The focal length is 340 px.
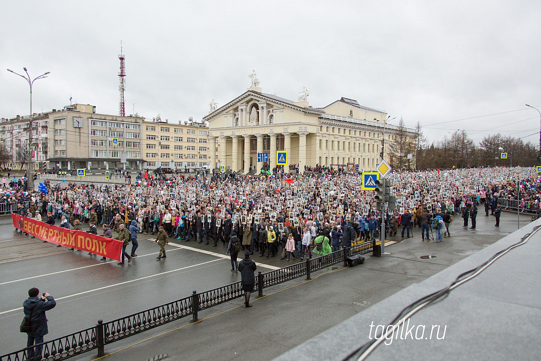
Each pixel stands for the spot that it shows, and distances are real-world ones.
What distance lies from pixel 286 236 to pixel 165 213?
8.00 metres

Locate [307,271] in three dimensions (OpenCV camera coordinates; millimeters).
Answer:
(1233, 3058, 11281)

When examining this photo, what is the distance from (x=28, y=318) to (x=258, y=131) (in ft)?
194

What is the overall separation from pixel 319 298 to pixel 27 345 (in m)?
6.72

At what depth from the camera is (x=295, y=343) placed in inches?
259

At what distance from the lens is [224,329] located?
297 inches

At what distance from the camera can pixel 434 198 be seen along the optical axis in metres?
21.6

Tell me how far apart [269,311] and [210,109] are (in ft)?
229

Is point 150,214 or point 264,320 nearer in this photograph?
point 264,320

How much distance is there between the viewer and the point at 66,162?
74.6 metres

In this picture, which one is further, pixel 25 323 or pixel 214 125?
pixel 214 125

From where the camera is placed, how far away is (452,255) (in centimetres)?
1368

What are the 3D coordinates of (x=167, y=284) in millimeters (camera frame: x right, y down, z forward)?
(-3319, 3365, 10852)

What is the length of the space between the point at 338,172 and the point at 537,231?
1844 inches

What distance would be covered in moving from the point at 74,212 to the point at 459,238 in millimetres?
24442

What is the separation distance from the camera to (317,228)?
16.2 metres

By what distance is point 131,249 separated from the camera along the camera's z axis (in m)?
15.3

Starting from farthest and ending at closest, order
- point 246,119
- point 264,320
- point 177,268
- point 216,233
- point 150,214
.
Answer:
point 246,119 > point 150,214 > point 216,233 > point 177,268 > point 264,320

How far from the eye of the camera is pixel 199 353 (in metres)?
6.38

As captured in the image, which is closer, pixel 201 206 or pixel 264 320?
pixel 264 320

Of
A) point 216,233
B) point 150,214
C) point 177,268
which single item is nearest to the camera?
point 177,268

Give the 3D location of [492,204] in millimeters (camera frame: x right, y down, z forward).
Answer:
(15569, 1675, 23531)

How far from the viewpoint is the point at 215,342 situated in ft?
22.5
